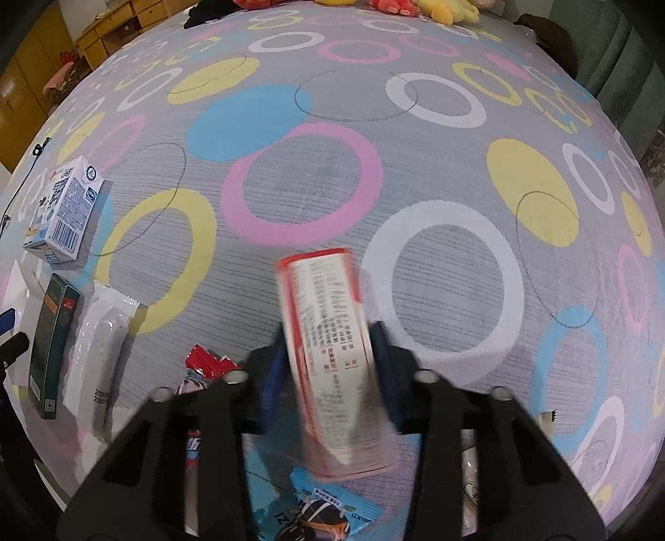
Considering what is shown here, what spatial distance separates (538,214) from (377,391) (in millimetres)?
175

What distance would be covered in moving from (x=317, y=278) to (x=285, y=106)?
162mm

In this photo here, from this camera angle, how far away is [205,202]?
0.146m

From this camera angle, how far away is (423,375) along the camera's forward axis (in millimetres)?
74

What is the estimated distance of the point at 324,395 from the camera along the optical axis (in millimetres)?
86

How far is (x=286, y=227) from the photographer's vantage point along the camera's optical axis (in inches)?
5.50

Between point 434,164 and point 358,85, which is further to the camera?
point 358,85

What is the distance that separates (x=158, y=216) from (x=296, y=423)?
0.504 ft

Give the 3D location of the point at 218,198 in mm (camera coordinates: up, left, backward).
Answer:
(43, 72, -147)

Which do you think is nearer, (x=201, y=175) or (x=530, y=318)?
(x=530, y=318)

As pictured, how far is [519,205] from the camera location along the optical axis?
0.148 m

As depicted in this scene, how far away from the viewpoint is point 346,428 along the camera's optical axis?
8.1 cm

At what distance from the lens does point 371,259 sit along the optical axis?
133 millimetres

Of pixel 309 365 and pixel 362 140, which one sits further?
pixel 362 140

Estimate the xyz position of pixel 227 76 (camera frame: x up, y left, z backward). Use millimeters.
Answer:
(213, 118, -210)

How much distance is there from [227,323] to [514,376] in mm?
159

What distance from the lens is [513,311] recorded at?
0.122 m
